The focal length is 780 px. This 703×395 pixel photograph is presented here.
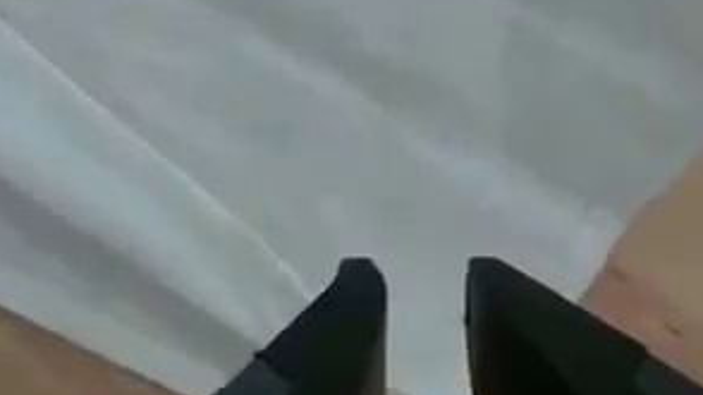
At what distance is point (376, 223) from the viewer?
0.782 feet

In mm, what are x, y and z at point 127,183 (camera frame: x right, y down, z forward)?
(-67, -4, 236)

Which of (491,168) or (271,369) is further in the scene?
(491,168)

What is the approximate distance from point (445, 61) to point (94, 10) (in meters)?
0.10

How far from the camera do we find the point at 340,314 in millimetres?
86

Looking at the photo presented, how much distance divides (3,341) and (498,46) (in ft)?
0.58

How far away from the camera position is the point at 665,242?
240 mm

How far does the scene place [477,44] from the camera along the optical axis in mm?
227

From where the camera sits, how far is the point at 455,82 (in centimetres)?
23.0

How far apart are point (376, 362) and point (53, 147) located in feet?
0.59

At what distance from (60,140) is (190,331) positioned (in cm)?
7.0

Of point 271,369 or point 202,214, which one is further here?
point 202,214

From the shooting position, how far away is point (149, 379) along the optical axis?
0.25 metres

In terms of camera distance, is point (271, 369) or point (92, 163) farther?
point (92, 163)

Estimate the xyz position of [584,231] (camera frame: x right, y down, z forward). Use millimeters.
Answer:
(72, 10, 239)

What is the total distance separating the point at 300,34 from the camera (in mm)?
226

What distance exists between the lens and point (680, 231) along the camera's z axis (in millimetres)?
239

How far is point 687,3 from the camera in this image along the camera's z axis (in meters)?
0.22

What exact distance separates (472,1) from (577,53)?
1.39 inches

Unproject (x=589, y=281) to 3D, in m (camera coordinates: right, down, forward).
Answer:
(0.075, 0.026, 0.242)
